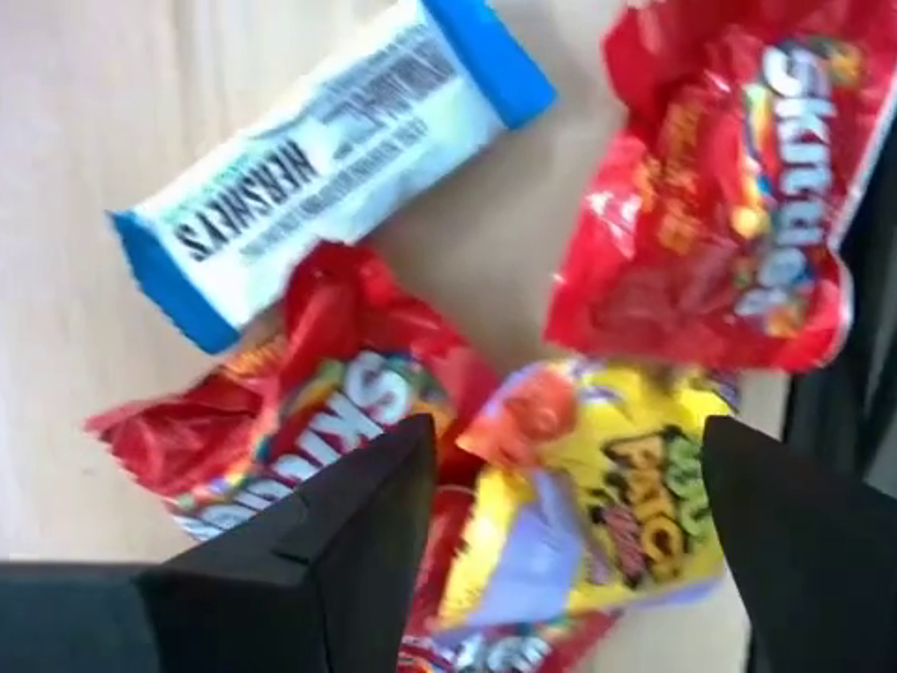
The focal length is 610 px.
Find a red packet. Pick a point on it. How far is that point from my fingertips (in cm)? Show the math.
Where the fingertips would meet: pixel (577, 447), depth ≈ 11.0 cm
Red packet: pixel (701, 281), depth ≈ 12.8 cm
Forward = object depth - fingertip depth = 12.8 - 11.0 = 1.8 cm
Right of the fingertips ≈ 2.8 cm
Down from the fingertips ≈ -3.2 cm
Straight-line distance = sqrt(forward^2 + right^2 + down^2) = sqrt(1.8^2 + 2.8^2 + (-3.2)^2) = 4.6 cm
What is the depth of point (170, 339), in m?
0.134
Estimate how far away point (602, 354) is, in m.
0.135
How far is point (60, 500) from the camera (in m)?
0.140
